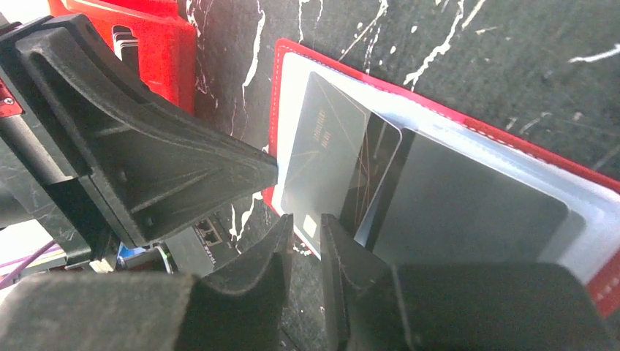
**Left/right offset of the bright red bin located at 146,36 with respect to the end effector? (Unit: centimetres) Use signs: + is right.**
-11

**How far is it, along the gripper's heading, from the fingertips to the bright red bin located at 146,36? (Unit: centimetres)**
13

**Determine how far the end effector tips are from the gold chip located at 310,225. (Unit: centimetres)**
2

